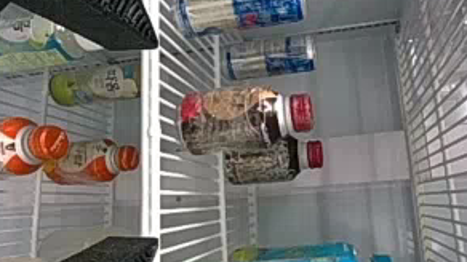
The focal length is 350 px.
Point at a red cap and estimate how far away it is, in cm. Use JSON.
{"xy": [299, 99], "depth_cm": 33.7}
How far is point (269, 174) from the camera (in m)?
0.45
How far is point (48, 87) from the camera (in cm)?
54.1
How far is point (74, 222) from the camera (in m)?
0.60
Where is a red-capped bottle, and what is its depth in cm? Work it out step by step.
Pixel: (29, 144)
Opposite edges: (31, 122), (31, 171)
Size in pixels = 171 - 122 = 49 px
Real size ≈ 5.5 cm
Depth = focal length * real size / size in pixels = 350 * 5.5 / 49 = 39.3 cm
